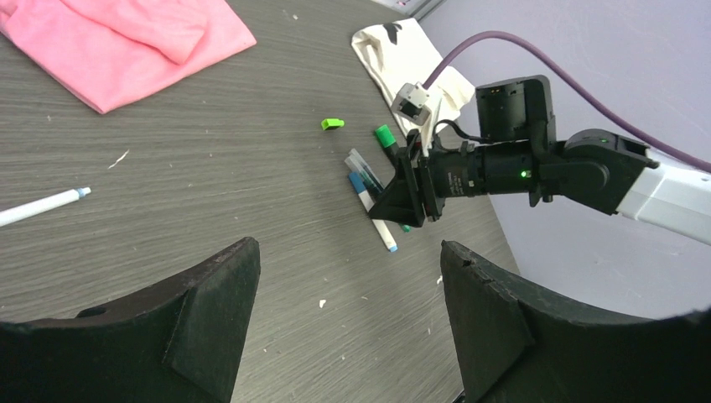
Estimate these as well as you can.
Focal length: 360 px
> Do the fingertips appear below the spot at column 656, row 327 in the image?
no
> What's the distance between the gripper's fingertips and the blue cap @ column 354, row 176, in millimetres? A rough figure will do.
roughly 354 mm
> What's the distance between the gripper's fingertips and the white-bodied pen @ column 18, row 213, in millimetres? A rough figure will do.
roughly 254 mm
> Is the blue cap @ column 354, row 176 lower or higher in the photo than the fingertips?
higher
